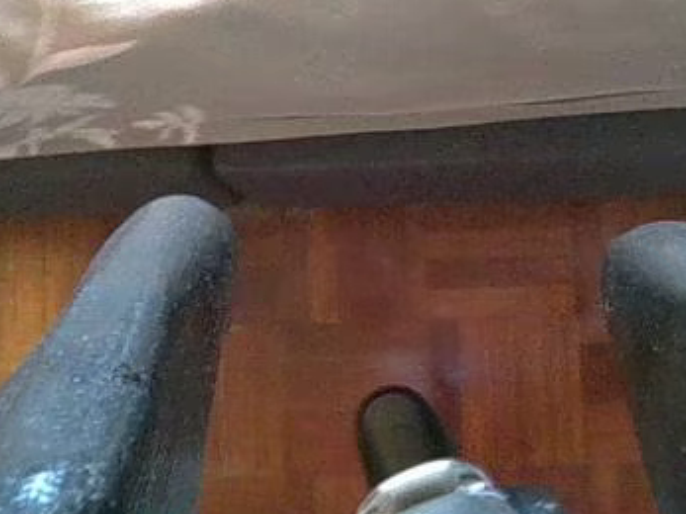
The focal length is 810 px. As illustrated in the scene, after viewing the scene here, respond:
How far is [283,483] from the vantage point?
734 mm

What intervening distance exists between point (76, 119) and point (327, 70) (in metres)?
0.12

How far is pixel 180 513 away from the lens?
7.9 cm

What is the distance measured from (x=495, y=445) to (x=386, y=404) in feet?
0.37

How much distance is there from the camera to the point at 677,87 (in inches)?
13.33

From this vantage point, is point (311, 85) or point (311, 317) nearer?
point (311, 85)

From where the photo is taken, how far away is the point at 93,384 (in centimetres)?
6.3

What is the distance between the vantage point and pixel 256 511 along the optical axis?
73.6 centimetres

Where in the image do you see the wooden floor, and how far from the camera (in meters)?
[317,309], 0.731 meters

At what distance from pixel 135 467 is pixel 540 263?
678 mm

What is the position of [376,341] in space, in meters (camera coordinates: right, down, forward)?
(0.031, 0.077, 0.729)

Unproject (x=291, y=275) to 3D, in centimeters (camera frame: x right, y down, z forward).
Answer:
(-4.7, 1.7, 73.2)

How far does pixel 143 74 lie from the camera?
30.9cm

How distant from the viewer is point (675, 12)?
28.3 cm

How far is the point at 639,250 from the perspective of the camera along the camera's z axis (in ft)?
0.30

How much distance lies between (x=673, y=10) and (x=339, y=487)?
1.820 feet

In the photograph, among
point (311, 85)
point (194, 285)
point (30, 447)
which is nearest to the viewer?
point (30, 447)

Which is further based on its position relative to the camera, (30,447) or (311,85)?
(311,85)
